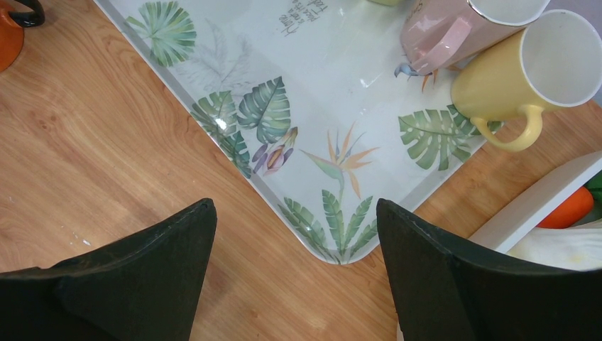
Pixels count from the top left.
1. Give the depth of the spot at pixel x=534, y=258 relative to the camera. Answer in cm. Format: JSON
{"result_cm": 25.6}
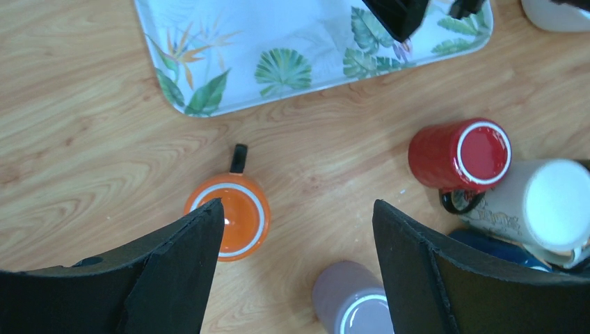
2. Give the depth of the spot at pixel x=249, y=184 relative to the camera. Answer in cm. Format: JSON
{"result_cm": 28.8}
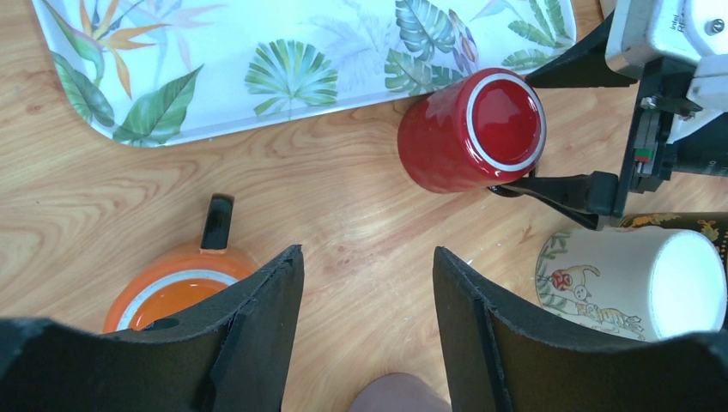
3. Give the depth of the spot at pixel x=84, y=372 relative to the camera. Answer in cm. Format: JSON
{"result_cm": 3.8}
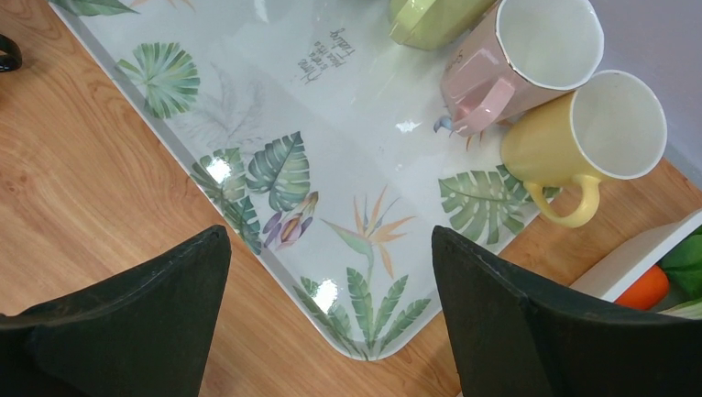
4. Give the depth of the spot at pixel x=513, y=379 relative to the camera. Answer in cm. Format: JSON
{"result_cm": 8.3}
